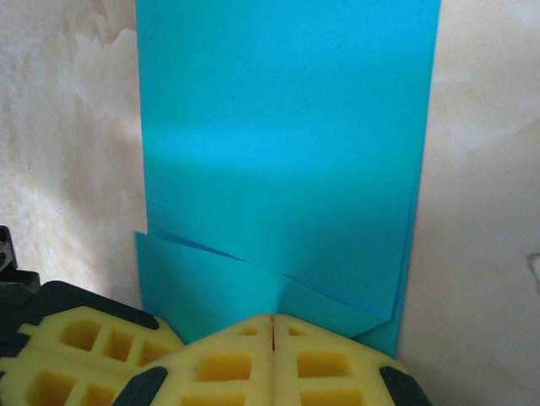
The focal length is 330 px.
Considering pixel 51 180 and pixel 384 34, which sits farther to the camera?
pixel 51 180

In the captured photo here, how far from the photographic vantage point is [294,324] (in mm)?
83

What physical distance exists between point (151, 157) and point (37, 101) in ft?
0.43

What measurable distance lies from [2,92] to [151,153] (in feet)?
0.69

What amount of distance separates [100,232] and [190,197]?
0.260ft

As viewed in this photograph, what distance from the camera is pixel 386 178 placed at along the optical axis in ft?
0.23

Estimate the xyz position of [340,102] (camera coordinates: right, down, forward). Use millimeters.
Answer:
(16, -22, 74)

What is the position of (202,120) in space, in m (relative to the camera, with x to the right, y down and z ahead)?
(-0.021, -0.026, 0.105)

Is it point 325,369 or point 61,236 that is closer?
point 325,369

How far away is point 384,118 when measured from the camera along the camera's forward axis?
68 millimetres

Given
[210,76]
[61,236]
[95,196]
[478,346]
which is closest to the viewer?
[478,346]

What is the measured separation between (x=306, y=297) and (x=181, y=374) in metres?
0.04

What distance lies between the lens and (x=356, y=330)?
0.254ft

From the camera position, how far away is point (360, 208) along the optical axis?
7.4cm

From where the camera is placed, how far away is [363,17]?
68 mm

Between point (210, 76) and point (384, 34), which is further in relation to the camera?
point (210, 76)

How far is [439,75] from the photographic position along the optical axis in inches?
2.39

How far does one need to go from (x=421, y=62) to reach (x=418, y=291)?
0.148ft

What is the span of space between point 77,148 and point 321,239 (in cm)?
14.9

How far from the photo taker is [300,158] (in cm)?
8.2

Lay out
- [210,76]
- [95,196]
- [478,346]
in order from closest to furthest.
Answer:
[478,346], [210,76], [95,196]

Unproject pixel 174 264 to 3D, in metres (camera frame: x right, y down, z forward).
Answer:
(-0.036, 0.023, 0.124)

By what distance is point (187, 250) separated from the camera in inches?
4.65
